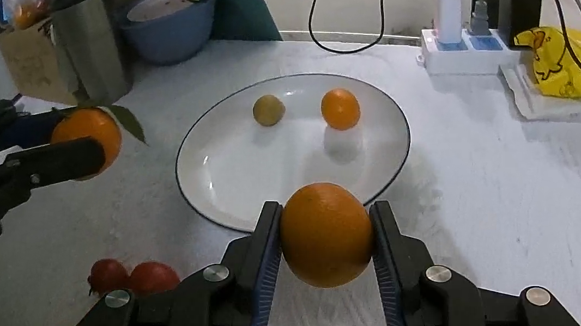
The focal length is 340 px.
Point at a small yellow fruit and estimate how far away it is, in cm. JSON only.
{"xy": [267, 109], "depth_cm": 29.2}
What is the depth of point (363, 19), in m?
1.892
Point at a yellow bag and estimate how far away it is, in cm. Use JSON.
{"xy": [558, 74], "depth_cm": 23.8}
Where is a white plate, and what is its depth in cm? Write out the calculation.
Location: (234, 163)
Edges: (176, 174), (406, 120)
Apparent span = √((406 − 176)² + (174 − 120)²) = 236 px
Actual span ≈ 17.7 cm
Depth = focal length × actual span / apparent span = 340 × 17.7 / 236 = 25.5 cm
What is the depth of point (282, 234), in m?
0.105
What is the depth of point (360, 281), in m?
0.179
